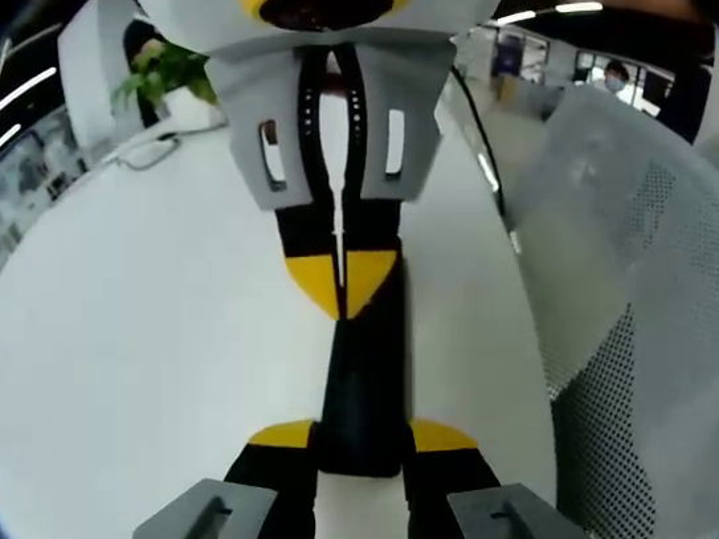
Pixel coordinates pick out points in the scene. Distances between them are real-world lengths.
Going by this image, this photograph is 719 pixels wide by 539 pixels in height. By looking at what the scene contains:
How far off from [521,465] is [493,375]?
0.06 metres

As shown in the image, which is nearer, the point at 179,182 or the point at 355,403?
the point at 355,403

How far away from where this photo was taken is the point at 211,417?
0.400ft

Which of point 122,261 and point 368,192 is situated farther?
point 122,261

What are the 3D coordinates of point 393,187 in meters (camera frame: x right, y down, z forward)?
(0.013, -0.032, 0.107)

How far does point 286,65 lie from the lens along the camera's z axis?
7.3 cm

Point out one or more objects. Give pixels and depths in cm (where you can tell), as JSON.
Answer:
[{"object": "potted plant", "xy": [164, 72]}, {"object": "black remote control", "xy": [360, 390], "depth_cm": 12.6}, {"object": "white mesh chair", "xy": [641, 323]}, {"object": "plain white table", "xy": [125, 337], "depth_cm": 15.5}]

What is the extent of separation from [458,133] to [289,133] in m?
0.42

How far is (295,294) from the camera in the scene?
0.18 meters

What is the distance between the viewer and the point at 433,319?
6.43 inches

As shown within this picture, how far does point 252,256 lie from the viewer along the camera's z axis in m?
0.21

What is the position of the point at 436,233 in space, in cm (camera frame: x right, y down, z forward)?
(6.2, -2.9, 22.0)

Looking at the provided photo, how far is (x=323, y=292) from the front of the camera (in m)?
0.14

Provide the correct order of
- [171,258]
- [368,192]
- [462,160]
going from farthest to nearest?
[462,160], [171,258], [368,192]

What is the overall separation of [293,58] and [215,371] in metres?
0.16

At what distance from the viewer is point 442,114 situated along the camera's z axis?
1.657ft

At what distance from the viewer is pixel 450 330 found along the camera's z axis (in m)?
0.16

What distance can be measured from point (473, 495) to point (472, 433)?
0.08 m
